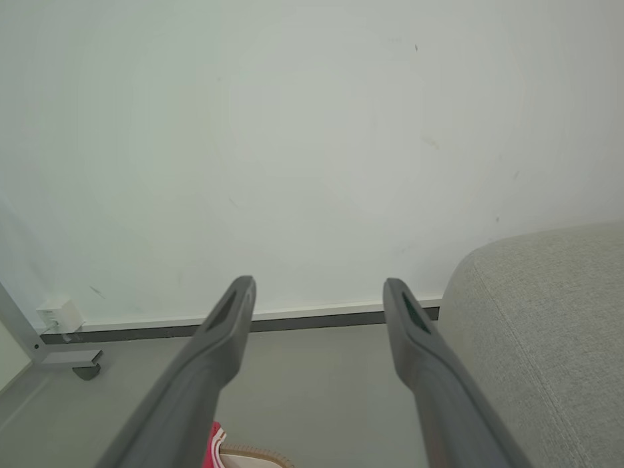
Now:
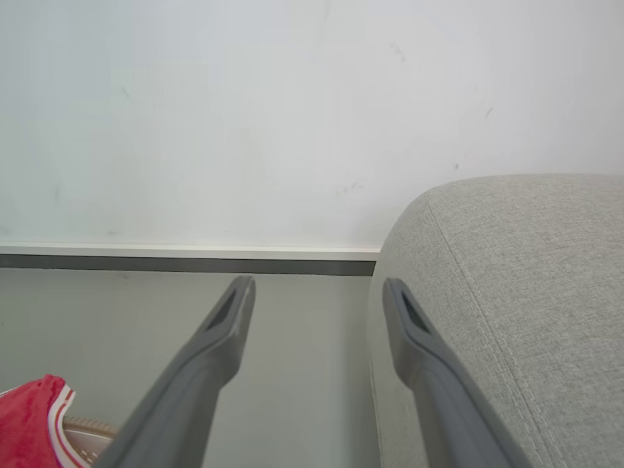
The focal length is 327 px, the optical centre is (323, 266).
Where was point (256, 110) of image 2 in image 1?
[328, 201]
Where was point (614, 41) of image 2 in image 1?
[616, 101]
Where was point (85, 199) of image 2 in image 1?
[201, 281]
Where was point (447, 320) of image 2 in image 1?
[496, 350]
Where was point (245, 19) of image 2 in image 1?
[315, 141]
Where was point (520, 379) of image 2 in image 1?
[545, 383]
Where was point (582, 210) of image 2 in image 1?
[588, 261]
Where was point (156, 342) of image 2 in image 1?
[264, 390]
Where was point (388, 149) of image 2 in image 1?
[435, 214]
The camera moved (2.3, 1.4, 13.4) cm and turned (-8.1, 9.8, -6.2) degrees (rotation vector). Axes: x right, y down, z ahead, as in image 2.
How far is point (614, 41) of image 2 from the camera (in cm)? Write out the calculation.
In image 1: (616, 101)
Lens distortion: too large to triangulate
Depth by eye: about 44.2 cm
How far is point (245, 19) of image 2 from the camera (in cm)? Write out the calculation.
In image 1: (315, 141)
Lens distortion: too large to triangulate
Depth by eye: about 45.0 cm
